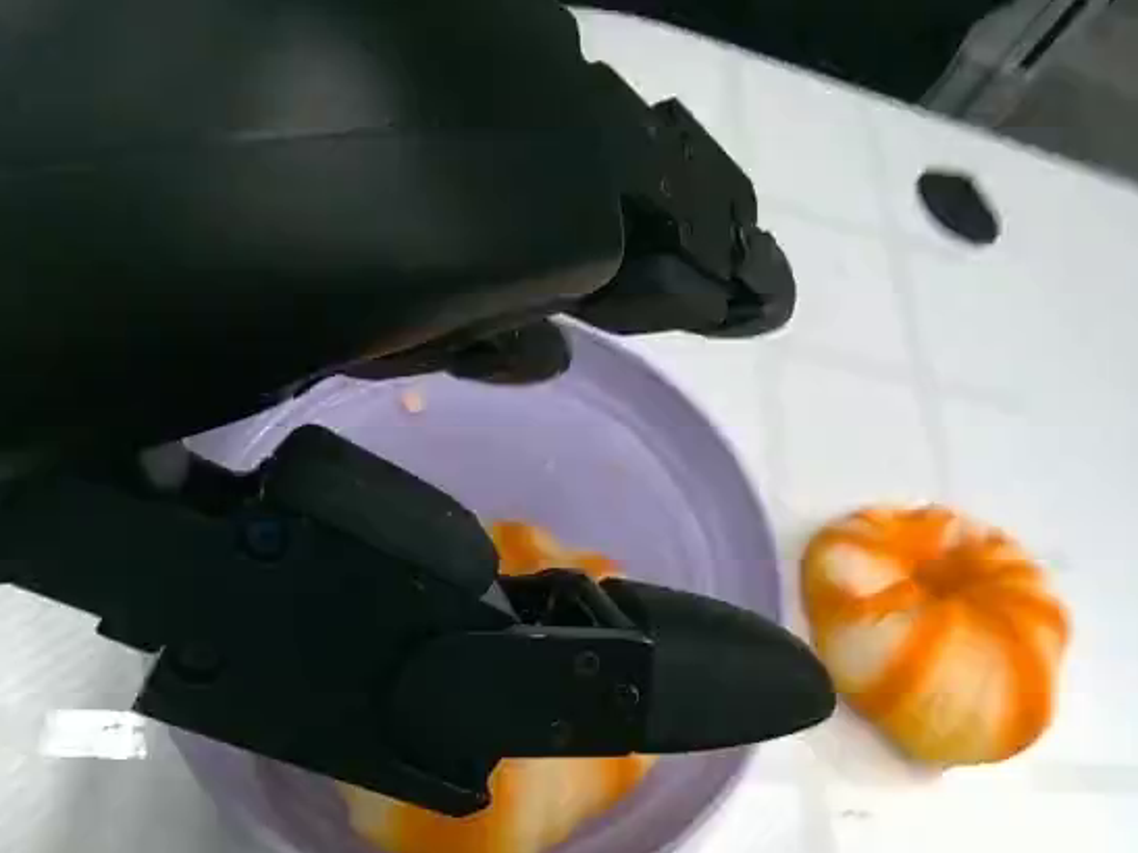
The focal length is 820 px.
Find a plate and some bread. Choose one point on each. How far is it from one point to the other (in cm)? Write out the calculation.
Plate: pixel (733, 517), depth ≈ 29.6 cm
Bread: pixel (939, 629), depth ≈ 28.0 cm
Gap across the image ≈ 7.9 cm
Depth gap = 29.6 - 28.0 = 1.6 cm
Total distance = sqrt(gap across the image^2 + depth gap^2) = sqrt(7.9^2 + 1.6^2) = 8.1 cm
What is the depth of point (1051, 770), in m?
0.320
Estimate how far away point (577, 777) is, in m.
0.238
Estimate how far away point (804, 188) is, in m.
0.430
